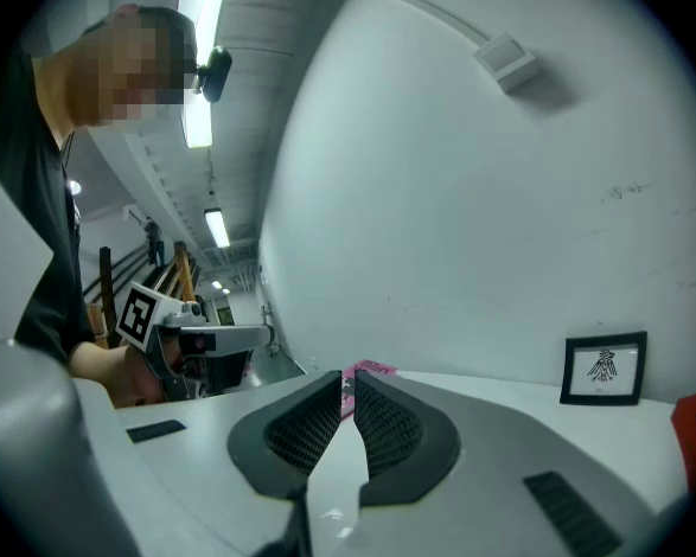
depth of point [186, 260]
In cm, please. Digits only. 211.7
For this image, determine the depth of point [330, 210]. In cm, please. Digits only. 74.8
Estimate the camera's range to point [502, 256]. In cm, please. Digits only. 27.3
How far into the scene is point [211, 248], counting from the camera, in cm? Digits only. 288.8
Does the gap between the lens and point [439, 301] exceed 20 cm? Yes
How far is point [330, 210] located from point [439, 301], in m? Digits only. 0.572
